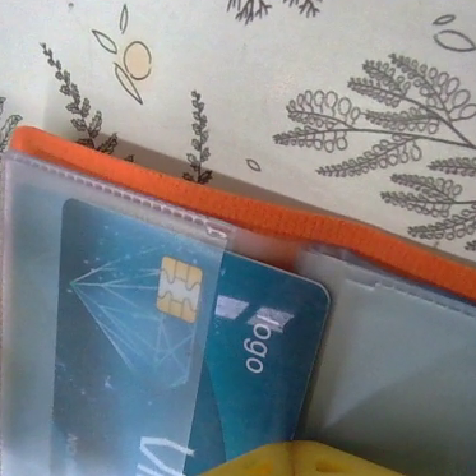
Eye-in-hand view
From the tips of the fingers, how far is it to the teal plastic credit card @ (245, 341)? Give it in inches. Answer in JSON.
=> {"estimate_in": 1.1}
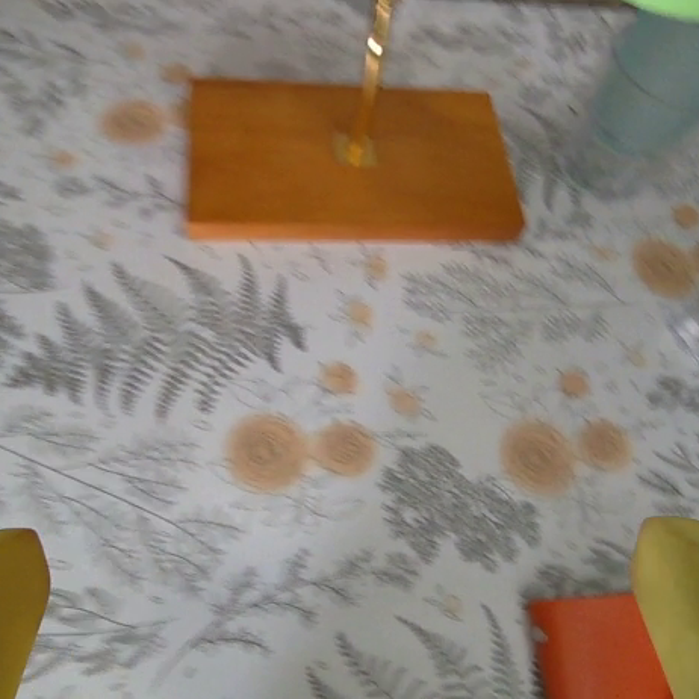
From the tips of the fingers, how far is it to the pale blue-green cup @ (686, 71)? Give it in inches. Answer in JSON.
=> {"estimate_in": 13.6}
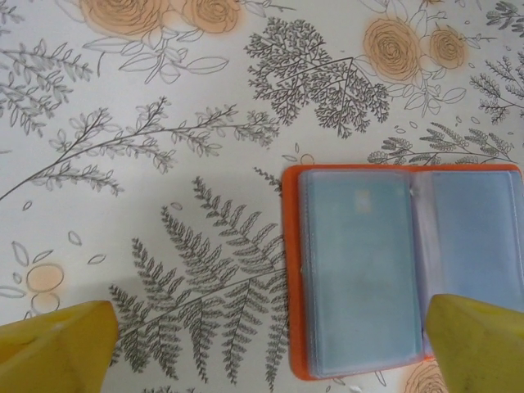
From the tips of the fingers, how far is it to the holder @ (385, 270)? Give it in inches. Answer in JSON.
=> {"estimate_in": 3.2}
